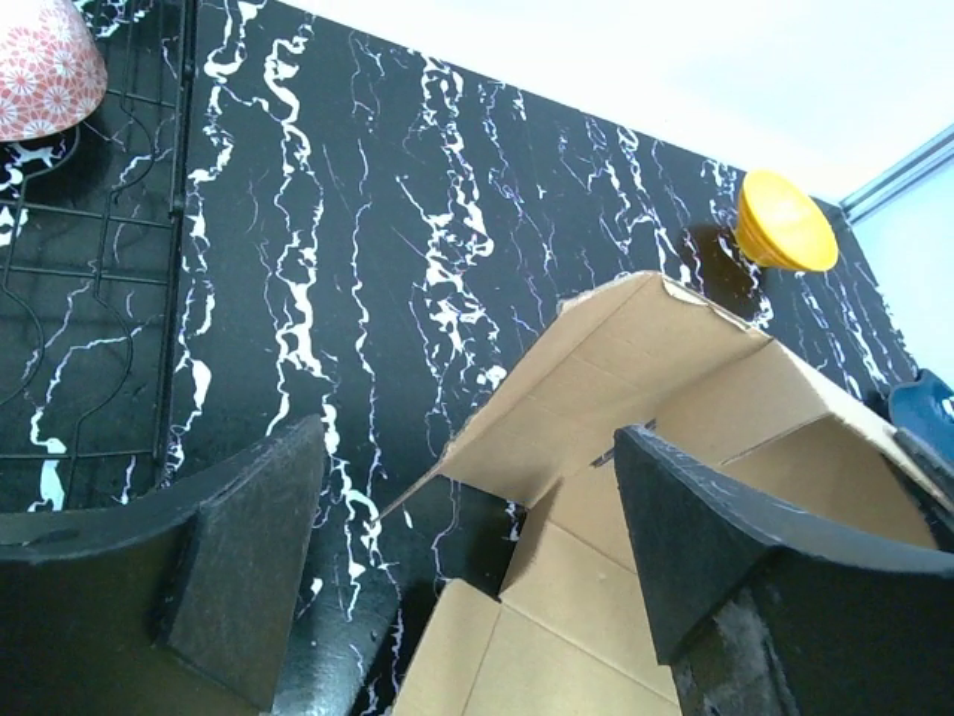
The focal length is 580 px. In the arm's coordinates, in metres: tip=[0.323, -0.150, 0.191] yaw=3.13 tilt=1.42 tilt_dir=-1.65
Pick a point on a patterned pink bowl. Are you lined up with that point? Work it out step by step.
Patterned pink bowl: at (51, 60)
Going straight down, the gripper lands at: (314, 569)
Error right in the picture ~ -0.176 m
Error up in the picture ~ 0.210 m
Picture right, in the arm's axes = (cos(yaw), sin(yaw)) = (cos(3.13), sin(3.13)) = (-1.000, 0.012)
Picture up, in the arm's axes = (-sin(yaw), cos(yaw)) = (-0.012, -1.000)
Move = error right * picture right + error up * picture up = -0.176 * (-1.000, 0.012) + 0.210 * (-0.012, -1.000) = (0.173, -0.212) m
New position = tip + move = (0.323, -0.150) + (0.173, -0.212) = (0.496, -0.362) m
Length of the move = sqrt(0.173**2 + (-0.212)**2) = 0.274 m
Lined up (within 0.02 m)? 0.274 >= 0.02, so no
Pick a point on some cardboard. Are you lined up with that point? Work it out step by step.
Cardboard: at (634, 351)
Going straight down, the gripper lands at: (314, 569)
Error right in the picture ~ 0.093 m
Error up in the picture ~ 0.075 m
Picture right, in the arm's axes = (cos(yaw), sin(yaw)) = (cos(3.13), sin(3.13)) = (-1.000, 0.012)
Picture up, in the arm's axes = (-sin(yaw), cos(yaw)) = (-0.012, -1.000)
Move = error right * picture right + error up * picture up = 0.093 * (-1.000, 0.012) + 0.075 * (-0.012, -1.000) = (-0.094, -0.074) m
New position = tip + move = (0.323, -0.150) + (-0.094, -0.074) = (0.229, -0.224) m
Length of the move = sqrt((-0.094)**2 + (-0.074)**2) = 0.120 m
Lined up (within 0.02 m)? 0.120 >= 0.02, so no
